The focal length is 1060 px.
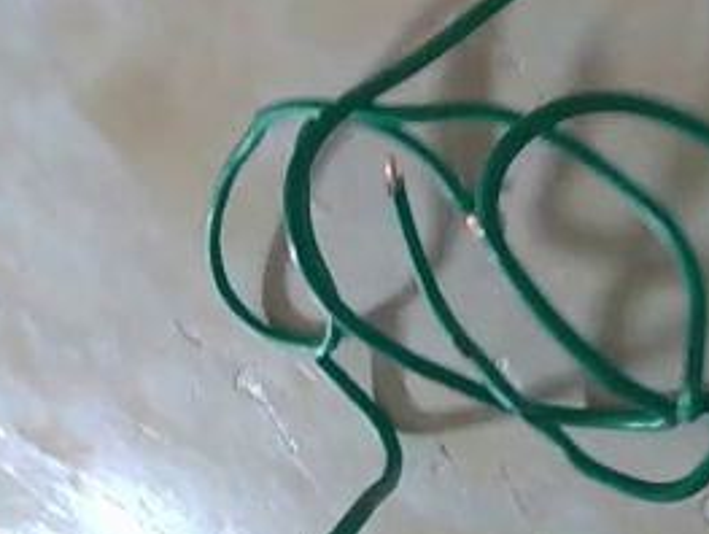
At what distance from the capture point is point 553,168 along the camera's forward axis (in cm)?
15.7

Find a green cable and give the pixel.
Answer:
[688,413]

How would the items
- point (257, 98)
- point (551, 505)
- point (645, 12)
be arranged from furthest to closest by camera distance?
point (257, 98)
point (551, 505)
point (645, 12)

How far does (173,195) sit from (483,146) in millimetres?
69

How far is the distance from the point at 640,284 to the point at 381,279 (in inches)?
1.82

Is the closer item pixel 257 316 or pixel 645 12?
pixel 645 12

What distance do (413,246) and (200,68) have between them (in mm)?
56

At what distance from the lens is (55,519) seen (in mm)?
244

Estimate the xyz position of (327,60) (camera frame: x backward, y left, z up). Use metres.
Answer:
(-0.179, 0.004, 0.035)

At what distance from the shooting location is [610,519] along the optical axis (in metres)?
0.161

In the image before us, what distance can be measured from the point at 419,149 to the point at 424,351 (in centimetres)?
3.3

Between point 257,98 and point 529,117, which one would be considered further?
point 257,98

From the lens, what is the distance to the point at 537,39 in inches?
6.11

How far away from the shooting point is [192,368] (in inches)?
8.28

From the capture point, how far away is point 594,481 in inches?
6.36

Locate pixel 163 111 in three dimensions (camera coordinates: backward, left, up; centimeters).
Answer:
(-20.4, 3.6, 3.0)

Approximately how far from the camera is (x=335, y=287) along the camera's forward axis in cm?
18.4

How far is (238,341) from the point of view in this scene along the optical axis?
20.2 centimetres
